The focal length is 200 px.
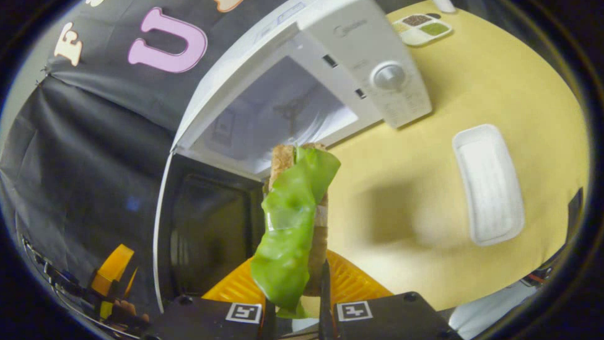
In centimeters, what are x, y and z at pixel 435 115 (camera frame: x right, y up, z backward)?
(22.6, 10.3, -26.8)

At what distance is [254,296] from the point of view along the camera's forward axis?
78 mm

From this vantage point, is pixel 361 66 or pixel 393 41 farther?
pixel 361 66

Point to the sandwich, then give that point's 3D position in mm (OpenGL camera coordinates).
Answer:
(285, 158), at (-11, 9, -135)

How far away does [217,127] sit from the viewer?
0.428 metres

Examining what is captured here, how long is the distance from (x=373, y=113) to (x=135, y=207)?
113.6 cm

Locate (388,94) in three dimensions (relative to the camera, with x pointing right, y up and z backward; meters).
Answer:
(0.114, 0.112, -0.226)

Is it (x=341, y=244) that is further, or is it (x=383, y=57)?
(x=341, y=244)

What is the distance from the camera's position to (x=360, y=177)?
34.0cm

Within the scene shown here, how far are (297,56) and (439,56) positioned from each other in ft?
1.061

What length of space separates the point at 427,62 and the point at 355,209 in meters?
0.368

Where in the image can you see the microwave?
(330, 58)

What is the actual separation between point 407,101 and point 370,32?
0.437 ft

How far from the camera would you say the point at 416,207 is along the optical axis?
255 millimetres

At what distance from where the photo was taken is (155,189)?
2.764 ft

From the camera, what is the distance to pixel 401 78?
7.70 inches

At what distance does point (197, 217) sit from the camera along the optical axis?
0.323m

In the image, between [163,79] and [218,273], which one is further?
[163,79]

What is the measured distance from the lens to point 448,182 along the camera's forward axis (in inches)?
9.12
